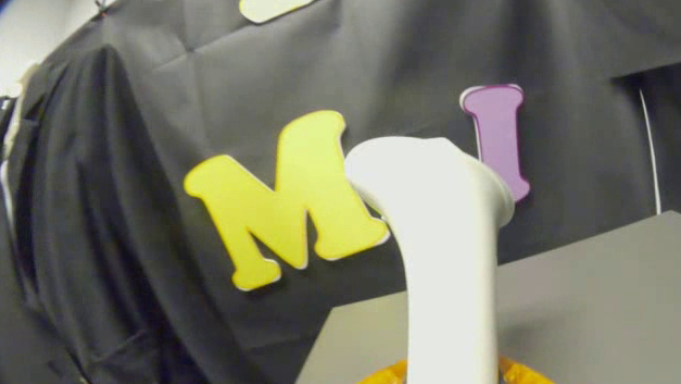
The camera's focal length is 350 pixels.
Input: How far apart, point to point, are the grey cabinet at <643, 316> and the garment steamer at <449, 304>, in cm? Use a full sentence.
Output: The grey cabinet at <643, 316> and the garment steamer at <449, 304> sit about 24 centimeters from each other.
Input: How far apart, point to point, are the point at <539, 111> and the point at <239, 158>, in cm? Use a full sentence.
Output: The point at <539, 111> and the point at <239, 158> sit about 60 centimeters from each other.
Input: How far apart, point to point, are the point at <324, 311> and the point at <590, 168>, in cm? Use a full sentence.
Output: The point at <324, 311> and the point at <590, 168> sit about 66 centimeters from each other.
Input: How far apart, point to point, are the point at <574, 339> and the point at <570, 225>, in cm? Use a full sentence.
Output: The point at <574, 339> and the point at <570, 225> sit about 51 centimeters from each other.
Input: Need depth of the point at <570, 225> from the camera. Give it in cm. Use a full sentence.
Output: The distance from the camera to the point at <570, 225> is 63 centimeters.
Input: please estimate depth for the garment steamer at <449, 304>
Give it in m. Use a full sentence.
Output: Looking through the camera, the garment steamer at <449, 304> is about 0.11 meters away.
